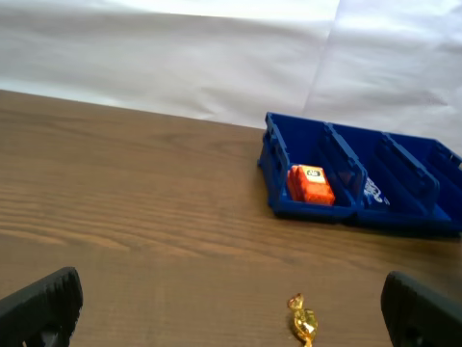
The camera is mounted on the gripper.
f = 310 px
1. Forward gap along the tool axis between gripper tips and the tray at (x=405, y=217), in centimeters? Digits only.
27.2
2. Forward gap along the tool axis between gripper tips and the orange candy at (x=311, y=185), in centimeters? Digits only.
28.1
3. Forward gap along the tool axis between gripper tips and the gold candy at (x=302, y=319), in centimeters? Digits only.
11.9
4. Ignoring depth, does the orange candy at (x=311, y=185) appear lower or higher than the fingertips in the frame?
higher
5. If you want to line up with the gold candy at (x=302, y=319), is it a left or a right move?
right
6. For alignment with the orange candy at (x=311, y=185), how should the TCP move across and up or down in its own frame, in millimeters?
right 90, then down 114
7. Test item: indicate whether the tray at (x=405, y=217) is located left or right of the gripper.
right
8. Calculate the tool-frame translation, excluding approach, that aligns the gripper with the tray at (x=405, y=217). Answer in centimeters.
right 21.3, then down 15.1
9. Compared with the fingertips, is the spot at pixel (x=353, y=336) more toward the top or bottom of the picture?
bottom
